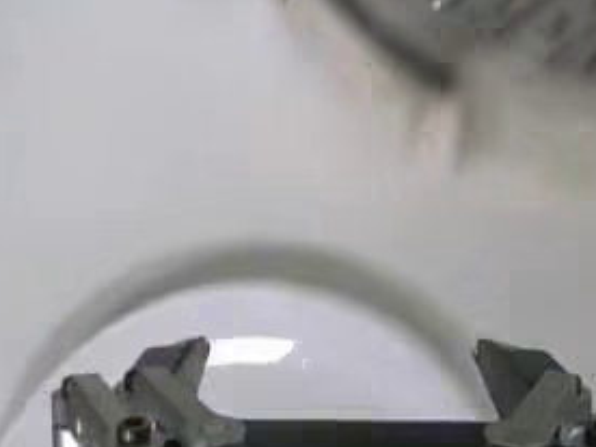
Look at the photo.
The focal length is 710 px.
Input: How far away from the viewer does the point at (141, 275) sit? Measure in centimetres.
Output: 44.2 cm
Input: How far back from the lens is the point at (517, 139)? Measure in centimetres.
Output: 45.7 cm
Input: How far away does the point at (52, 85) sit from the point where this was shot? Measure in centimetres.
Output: 44.6 cm
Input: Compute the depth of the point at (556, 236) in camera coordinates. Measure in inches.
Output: 18.0 in
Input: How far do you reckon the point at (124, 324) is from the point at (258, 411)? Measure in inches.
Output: 3.8 in
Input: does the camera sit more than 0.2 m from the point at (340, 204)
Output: yes
